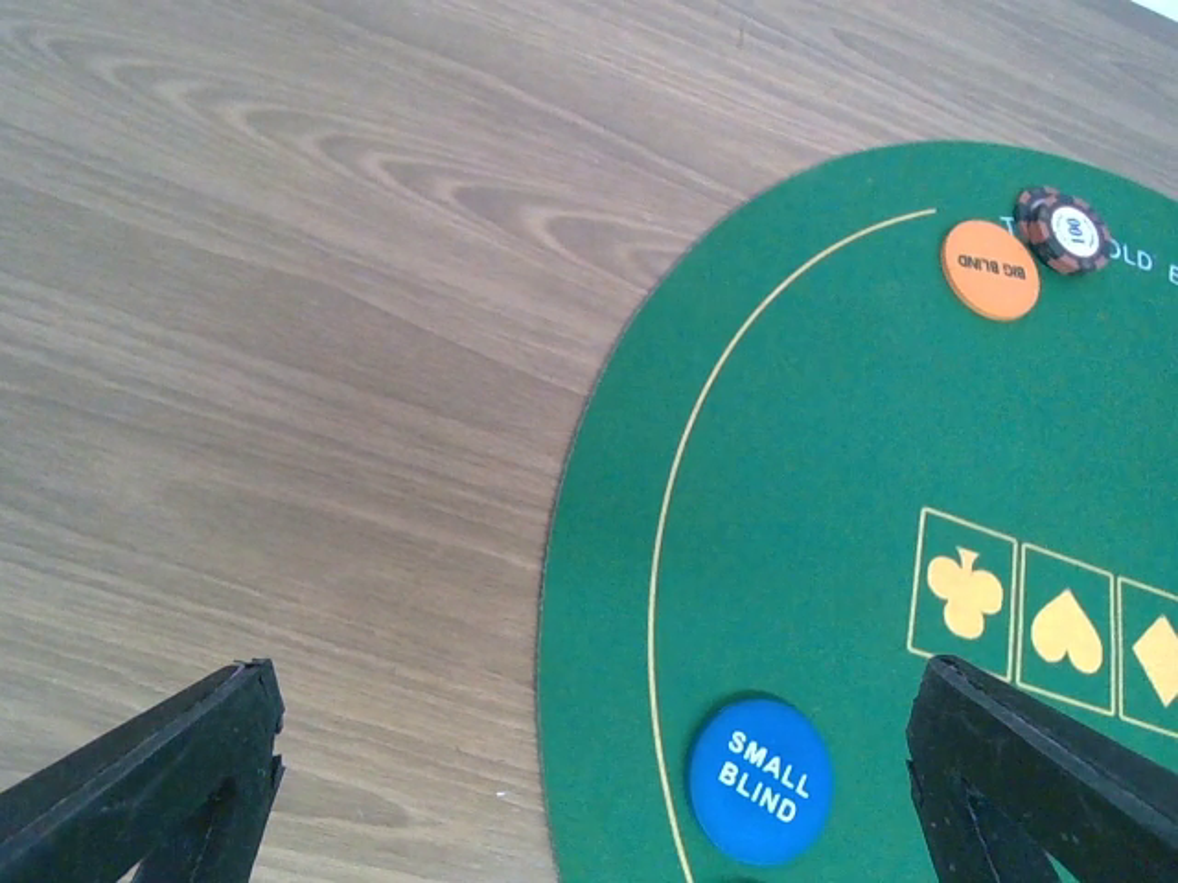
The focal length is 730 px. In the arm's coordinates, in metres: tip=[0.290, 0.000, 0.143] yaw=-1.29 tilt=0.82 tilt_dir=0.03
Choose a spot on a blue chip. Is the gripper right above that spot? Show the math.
Blue chip: at (762, 777)
Where the gripper would land: (478, 709)
Gap right in the image ≈ 0.089 m
Gap up in the image ≈ -0.020 m
Image right, in the arm's axes = (cos(yaw), sin(yaw)) = (cos(-1.29), sin(-1.29)) = (0.277, -0.961)
Image up, in the arm's axes = (-sin(yaw), cos(yaw)) = (0.961, 0.277)
Move = gap right × image right + gap up × image up = 0.089 × (0.277, -0.961) + (-0.020) × (0.961, 0.277) = (0.005, -0.091) m
New position = tip + move = (0.290, 0.000) + (0.005, -0.091) = (0.295, -0.091) m
Length of the move = √(0.005² + (-0.091)²) = 0.091 m
Lined up (within 0.02 m)? 0.091 ≥ 0.02, so no
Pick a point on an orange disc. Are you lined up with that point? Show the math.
Orange disc: at (991, 271)
Where the gripper would land: (478, 709)
Gap right in the image ≈ 0.216 m
Gap up in the image ≈ 0.180 m
Image right, in the arm's axes = (cos(yaw), sin(yaw)) = (cos(-1.29), sin(-1.29)) = (0.277, -0.961)
Image up, in the arm's axes = (-sin(yaw), cos(yaw)) = (0.961, 0.277)
Move = gap right × image right + gap up × image up = 0.216 × (0.277, -0.961) + 0.180 × (0.961, 0.277) = (0.233, -0.158) m
New position = tip + move = (0.290, 0.000) + (0.233, -0.158) = (0.523, -0.158) m
Length of the move = √(0.233² + (-0.158)²) = 0.282 m
Lined up (within 0.02 m)? 0.282 ≥ 0.02, so no
